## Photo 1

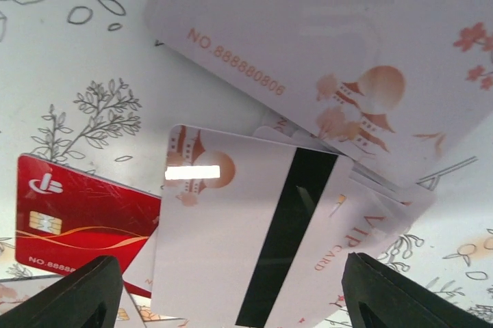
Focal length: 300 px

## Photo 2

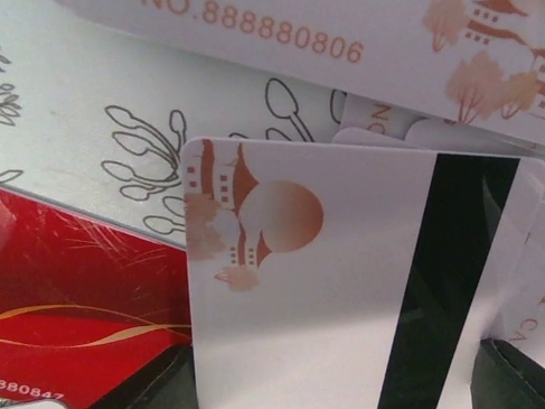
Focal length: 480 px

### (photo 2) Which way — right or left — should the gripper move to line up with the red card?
left

